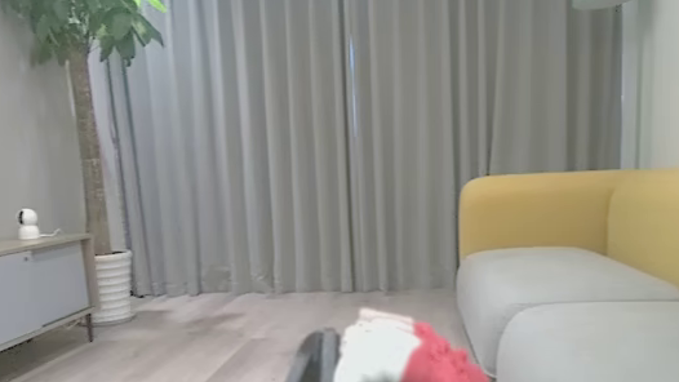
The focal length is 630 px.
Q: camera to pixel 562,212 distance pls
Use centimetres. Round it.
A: 278 cm
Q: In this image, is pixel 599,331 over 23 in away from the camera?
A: Yes
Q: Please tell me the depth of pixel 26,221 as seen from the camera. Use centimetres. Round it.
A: 270 cm
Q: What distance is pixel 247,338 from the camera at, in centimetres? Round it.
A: 279 cm
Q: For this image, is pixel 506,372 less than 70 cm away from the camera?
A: No
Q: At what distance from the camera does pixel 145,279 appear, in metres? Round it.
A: 4.01 m
